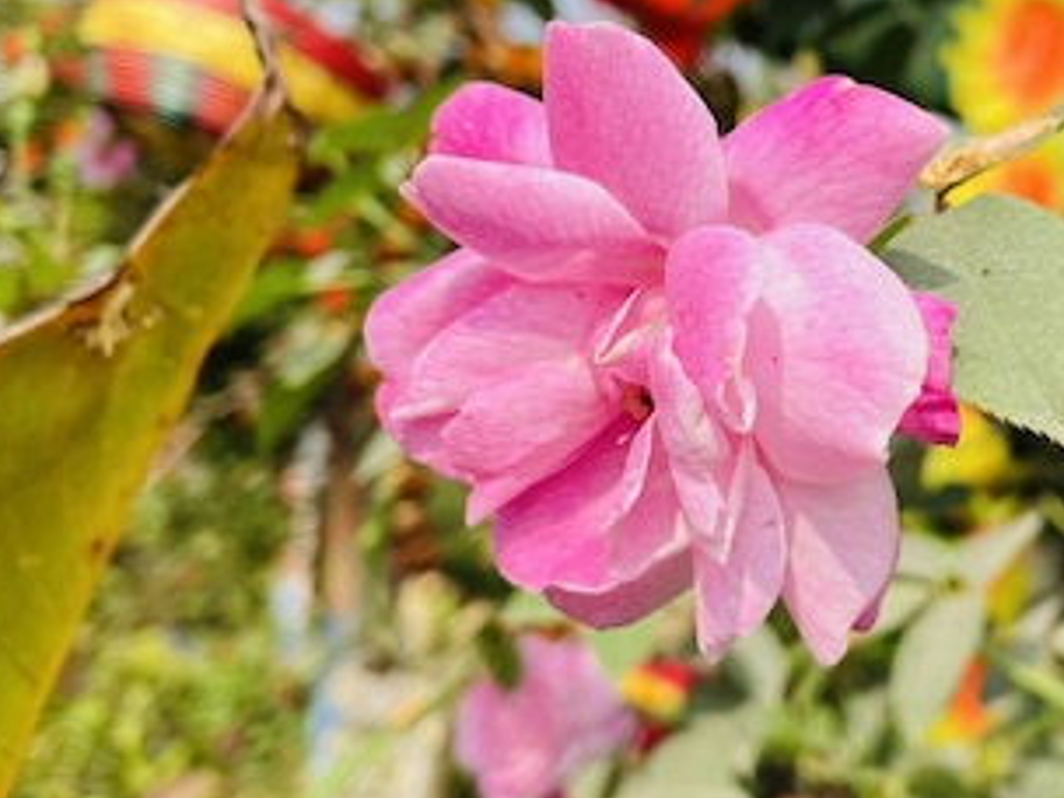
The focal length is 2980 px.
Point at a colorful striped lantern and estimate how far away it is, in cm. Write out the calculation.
Position in the image: (208, 47)
Endpoints: (82, 22), (383, 82)
Size in pixels = √((383 - 82)² + (82 - 22)²) = 307 px
Real size ≈ 9.2 cm
Depth = focal length × real size / size in pixels = 2980 × 9.2 / 307 = 89.3 cm
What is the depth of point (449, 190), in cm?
42.9
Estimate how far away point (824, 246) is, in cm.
42.7
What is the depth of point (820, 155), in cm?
43.3
